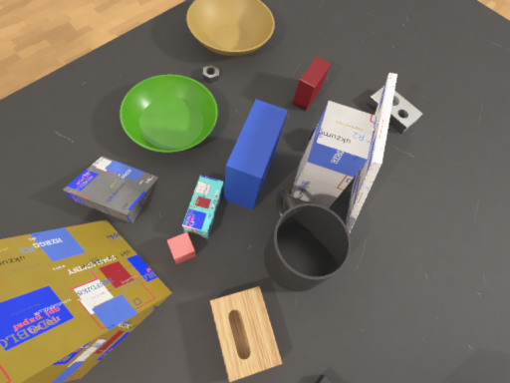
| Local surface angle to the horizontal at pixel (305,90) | 90 degrees |
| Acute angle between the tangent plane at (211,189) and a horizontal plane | 0 degrees |
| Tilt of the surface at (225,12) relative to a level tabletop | 42 degrees |
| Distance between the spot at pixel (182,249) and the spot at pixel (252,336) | 13.6 cm |
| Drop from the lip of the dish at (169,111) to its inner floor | 2.8 cm |
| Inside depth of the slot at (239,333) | 1.8 cm |
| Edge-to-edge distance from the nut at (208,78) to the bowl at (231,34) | 2.2 cm |
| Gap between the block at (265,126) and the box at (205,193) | 0.5 cm |
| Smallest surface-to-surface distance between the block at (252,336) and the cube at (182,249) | 6.5 cm |
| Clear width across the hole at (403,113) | 1.9 cm |
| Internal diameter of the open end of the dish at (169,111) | 14.0 cm |
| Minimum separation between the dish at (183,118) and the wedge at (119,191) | 3.5 cm |
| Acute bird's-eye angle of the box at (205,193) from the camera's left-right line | 76 degrees |
